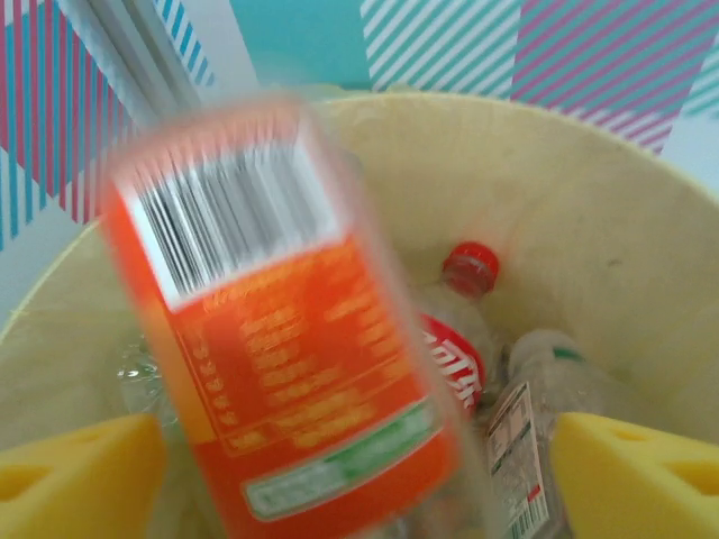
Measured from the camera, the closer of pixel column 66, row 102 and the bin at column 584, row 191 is the bin at column 584, row 191.
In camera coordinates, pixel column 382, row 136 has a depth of 22.1 cm.
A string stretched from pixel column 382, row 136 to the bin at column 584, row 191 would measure 9.7 cm.
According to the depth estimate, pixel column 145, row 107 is 33.1 cm from the camera.
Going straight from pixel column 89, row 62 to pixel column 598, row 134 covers 30.9 cm.
